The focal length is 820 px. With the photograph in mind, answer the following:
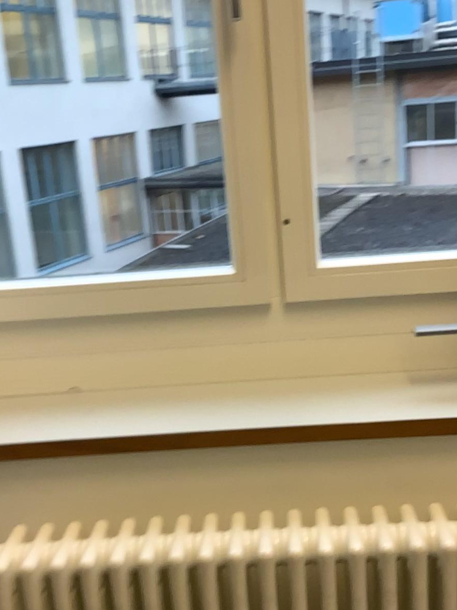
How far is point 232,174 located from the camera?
1443 mm

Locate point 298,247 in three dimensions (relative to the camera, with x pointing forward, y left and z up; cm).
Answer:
(148, -13, 10)

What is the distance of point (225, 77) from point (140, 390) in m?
0.59

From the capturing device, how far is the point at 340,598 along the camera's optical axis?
4.38 ft

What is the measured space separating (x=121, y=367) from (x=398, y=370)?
1.71 feet

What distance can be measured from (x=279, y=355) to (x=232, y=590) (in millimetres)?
449

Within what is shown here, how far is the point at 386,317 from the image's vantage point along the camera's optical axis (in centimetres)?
153

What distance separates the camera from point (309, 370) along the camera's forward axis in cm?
155

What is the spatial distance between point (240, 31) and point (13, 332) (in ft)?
2.27

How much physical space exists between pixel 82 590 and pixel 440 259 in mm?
832

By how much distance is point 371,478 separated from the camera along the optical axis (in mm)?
1394

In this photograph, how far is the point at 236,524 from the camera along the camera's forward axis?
1347 millimetres

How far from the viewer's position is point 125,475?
56.4 inches

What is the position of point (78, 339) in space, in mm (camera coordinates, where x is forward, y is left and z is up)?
(1560, 283, -66)

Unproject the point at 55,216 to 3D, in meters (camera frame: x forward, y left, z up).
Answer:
(4.16, 0.87, 0.44)

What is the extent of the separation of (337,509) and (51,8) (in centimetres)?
322

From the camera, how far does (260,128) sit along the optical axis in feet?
4.67

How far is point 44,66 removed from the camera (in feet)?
13.0
